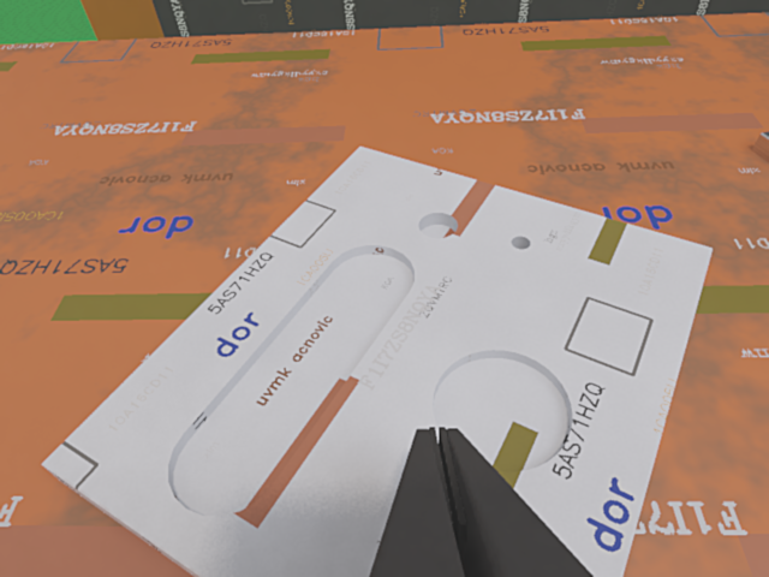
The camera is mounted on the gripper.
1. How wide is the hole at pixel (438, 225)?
0.5 inches
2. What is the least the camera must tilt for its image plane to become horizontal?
42°
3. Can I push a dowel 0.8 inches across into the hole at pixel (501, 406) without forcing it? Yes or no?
yes
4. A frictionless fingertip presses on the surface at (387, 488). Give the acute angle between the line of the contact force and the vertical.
0°
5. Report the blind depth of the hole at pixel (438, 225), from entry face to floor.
0.2 inches
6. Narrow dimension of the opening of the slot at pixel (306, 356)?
1.1 inches
